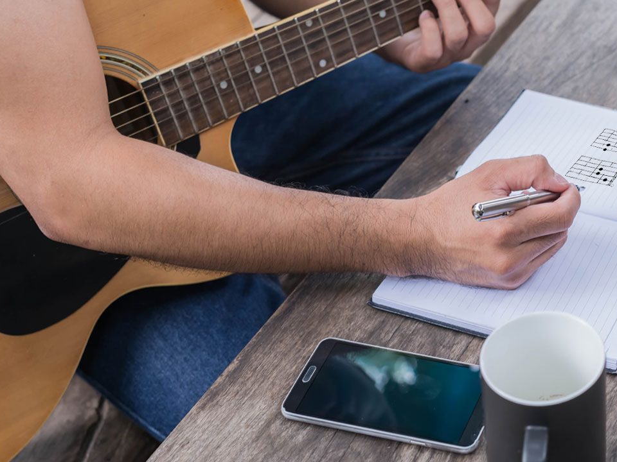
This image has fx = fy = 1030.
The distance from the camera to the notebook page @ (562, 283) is 81.1 cm.
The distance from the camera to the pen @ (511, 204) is 79.4 cm.
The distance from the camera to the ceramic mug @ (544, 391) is 65.9 cm.
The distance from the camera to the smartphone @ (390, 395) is 75.3 cm.
